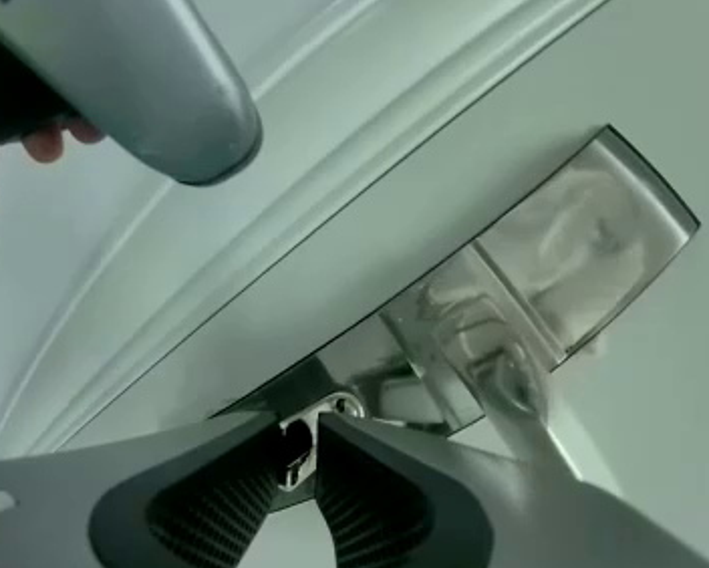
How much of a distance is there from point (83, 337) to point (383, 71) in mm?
336

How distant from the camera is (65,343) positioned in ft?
0.75

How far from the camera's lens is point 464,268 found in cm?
13.0

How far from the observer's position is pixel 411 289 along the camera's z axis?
5.51 inches

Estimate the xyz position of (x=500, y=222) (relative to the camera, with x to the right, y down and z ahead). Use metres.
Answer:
(0.065, -0.026, 0.130)

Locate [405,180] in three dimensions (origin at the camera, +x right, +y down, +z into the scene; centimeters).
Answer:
(2.8, -5.3, 15.4)

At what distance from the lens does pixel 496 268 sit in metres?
0.13

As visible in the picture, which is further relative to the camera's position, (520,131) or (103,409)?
(103,409)

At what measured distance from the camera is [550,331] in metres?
0.11

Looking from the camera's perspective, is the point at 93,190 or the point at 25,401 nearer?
the point at 93,190

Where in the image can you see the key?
(289, 452)

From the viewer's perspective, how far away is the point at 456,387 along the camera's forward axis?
122 mm

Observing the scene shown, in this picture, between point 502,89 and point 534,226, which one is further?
point 502,89

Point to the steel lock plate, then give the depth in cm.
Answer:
(569, 246), 11.6 cm

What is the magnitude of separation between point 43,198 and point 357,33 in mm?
325

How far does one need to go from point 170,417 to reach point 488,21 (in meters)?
0.34

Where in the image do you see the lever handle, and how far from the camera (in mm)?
(494, 377), 116 mm

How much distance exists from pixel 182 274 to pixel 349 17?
207mm

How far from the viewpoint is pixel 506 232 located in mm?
128

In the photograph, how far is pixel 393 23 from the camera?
0.15 metres
